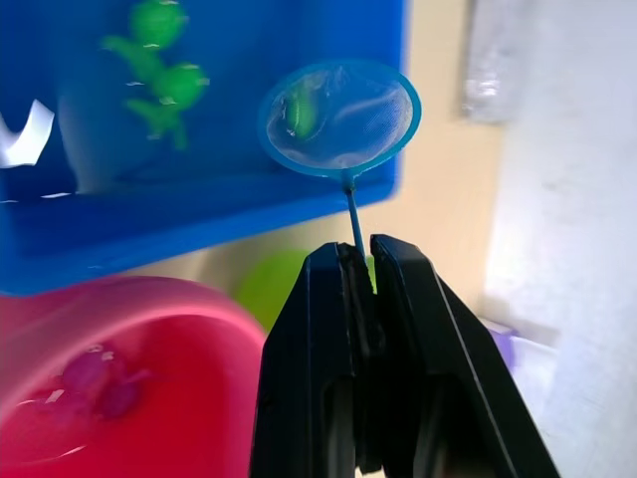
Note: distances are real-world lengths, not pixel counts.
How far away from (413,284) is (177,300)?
8.2cm

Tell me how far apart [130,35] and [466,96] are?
0.34 metres

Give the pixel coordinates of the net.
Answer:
(338, 118)

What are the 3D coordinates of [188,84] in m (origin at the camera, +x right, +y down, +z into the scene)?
(-0.060, -0.070, 0.179)

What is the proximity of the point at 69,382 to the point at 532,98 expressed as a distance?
1.750 ft

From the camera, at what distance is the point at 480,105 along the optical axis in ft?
1.40

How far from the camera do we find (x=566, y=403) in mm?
619

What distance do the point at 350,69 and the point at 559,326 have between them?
59.3cm

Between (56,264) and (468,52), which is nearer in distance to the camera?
(56,264)

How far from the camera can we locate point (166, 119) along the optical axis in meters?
0.18

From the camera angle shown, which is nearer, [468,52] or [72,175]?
[72,175]

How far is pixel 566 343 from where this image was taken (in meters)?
0.60

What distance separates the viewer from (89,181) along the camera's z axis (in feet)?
0.53

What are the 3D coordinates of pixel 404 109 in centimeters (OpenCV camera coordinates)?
(3.8, -5.6, 17.3)

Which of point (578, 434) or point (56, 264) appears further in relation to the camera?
point (578, 434)

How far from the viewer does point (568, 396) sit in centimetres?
61.5

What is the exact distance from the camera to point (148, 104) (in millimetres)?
171

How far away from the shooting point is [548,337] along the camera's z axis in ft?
2.01
